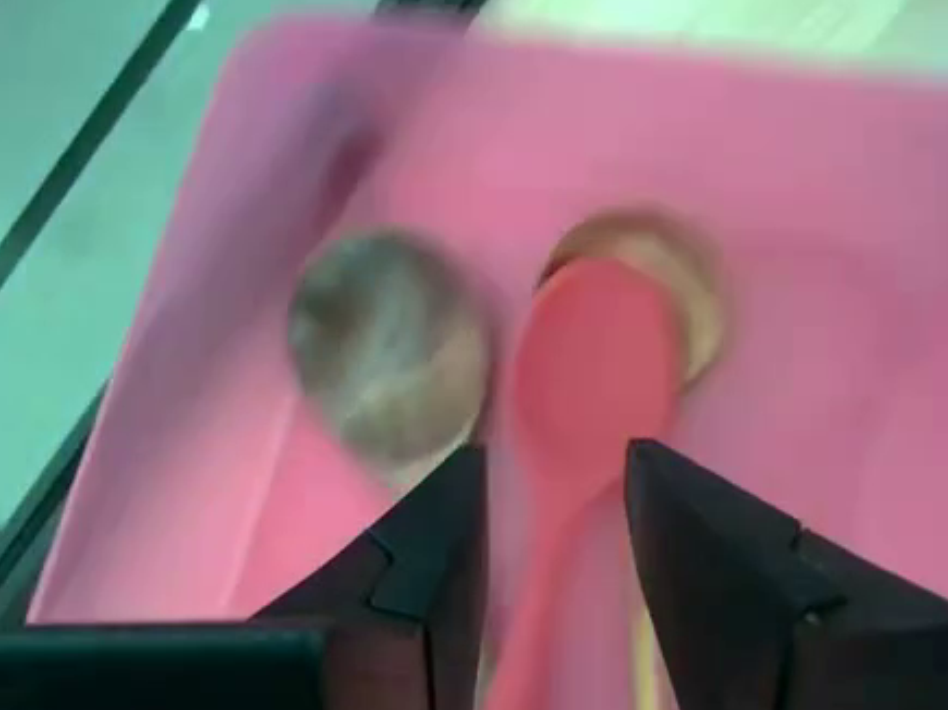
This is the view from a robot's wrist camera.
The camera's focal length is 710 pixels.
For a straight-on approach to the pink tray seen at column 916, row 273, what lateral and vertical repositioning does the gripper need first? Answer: right 10.2 centimeters, up 1.0 centimeters
